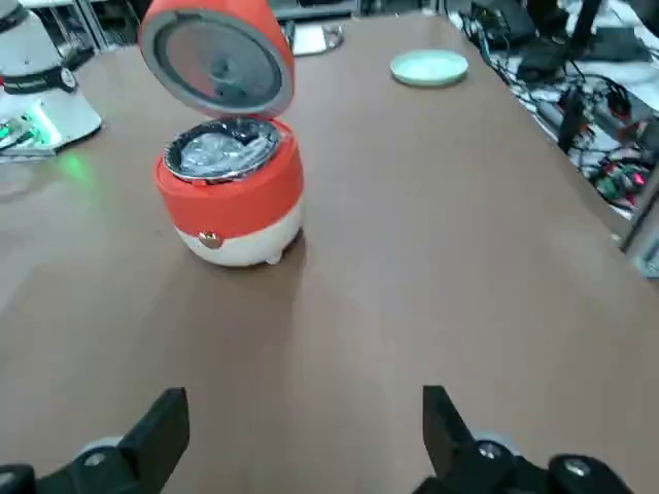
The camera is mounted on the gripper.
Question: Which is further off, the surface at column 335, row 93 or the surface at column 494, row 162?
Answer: The surface at column 335, row 93

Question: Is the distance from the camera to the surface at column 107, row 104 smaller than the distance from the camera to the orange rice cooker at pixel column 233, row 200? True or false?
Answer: False

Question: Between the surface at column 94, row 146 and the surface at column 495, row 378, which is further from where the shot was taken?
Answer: The surface at column 94, row 146

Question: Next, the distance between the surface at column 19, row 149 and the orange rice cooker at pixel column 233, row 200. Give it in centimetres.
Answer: 70.3 cm

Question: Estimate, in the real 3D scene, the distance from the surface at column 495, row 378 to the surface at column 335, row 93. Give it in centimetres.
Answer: 77.8 cm

